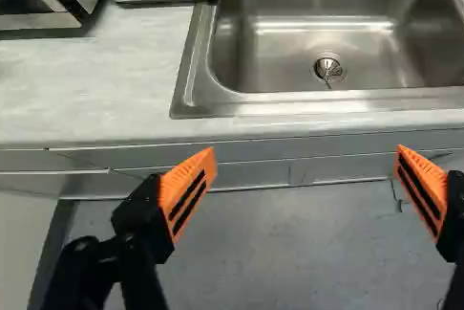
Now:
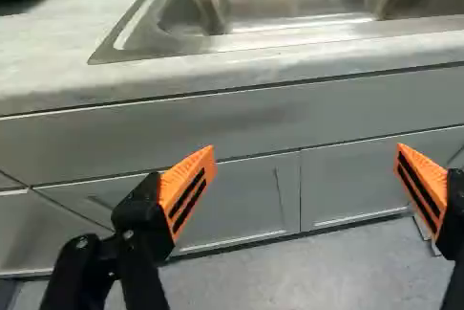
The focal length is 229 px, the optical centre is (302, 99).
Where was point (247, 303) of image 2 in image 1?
[256, 229]
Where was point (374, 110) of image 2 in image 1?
[372, 144]
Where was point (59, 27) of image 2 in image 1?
[131, 65]
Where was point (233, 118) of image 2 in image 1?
[268, 147]
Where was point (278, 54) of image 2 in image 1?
[308, 121]
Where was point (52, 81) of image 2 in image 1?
[147, 132]
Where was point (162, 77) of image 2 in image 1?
[225, 133]
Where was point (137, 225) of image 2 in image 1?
on the gripper
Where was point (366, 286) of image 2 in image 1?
[344, 227]
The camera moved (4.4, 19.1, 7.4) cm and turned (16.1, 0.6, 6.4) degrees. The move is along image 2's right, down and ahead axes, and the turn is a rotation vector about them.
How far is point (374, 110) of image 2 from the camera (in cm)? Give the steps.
In image 1: (372, 144)
Lens distortion: small
With the camera's turn undone = (372, 144) rotated by (-16.1, -0.6, -6.4) degrees = (385, 207)
Shift in y = 207 − 110 = 97 px
Pixels from centre = 207 − 99 = 108 px
Depth = (focal length × move down − pixels from centre × move ahead) ÷ shift = (229 × 19.1 − 108 × 7.4) ÷ 97 = (4373.9 − 799.2) ÷ 97 = 3574.7 ÷ 97 = 36.9 cm
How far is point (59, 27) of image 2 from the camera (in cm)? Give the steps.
In image 1: (131, 65)
Lens distortion: too large to triangulate
Depth by eye ≈ 32.1 cm
